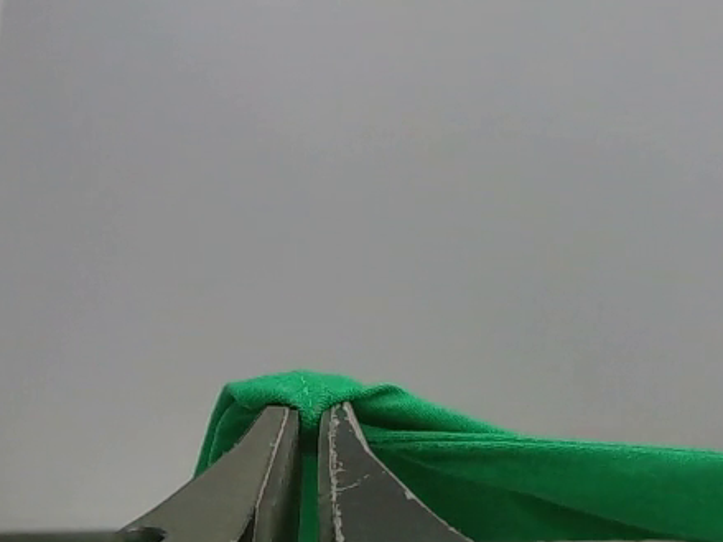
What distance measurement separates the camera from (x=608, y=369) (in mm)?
724

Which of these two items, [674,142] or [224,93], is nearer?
[224,93]

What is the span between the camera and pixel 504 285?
680 millimetres

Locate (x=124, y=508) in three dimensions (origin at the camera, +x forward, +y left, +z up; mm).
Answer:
(742, 282, -282)

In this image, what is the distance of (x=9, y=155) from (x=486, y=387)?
54.3 centimetres

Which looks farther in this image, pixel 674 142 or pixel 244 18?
pixel 674 142

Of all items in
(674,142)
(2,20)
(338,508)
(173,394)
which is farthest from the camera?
(173,394)

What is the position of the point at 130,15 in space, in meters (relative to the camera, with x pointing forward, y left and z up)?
(0.565, 0.202, 0.223)

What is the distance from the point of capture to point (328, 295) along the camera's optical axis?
26.29 inches

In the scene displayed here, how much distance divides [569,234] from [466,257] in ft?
0.35

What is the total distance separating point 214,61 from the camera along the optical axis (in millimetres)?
584

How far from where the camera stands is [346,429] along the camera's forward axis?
0.381 ft

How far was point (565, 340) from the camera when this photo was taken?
2.318 feet

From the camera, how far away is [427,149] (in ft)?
2.06

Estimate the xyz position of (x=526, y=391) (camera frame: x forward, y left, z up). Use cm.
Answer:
(72.5, -18.6, -13.7)

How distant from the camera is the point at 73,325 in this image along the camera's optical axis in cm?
65.7

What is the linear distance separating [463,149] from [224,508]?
0.58 metres

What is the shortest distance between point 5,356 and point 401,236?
0.43 metres

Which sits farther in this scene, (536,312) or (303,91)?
(536,312)

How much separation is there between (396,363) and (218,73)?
34.5 centimetres

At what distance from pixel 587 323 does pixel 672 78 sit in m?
0.26

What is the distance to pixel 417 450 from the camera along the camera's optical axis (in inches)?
5.82

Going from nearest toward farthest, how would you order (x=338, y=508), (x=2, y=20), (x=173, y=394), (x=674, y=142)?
(x=338, y=508)
(x=2, y=20)
(x=674, y=142)
(x=173, y=394)
